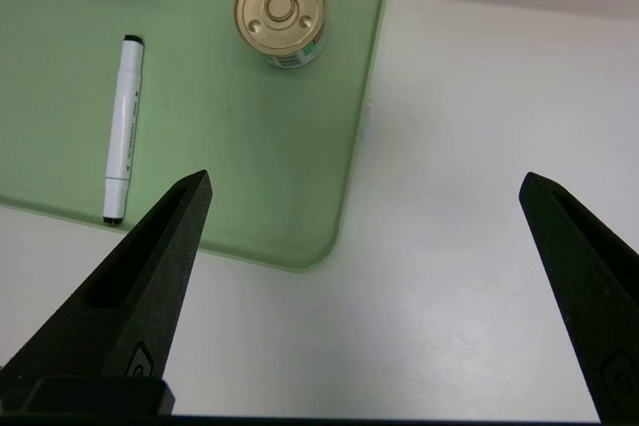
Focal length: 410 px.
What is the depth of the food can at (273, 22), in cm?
29.4
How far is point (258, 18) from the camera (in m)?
0.288
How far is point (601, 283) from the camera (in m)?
0.080
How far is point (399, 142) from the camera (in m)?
0.311
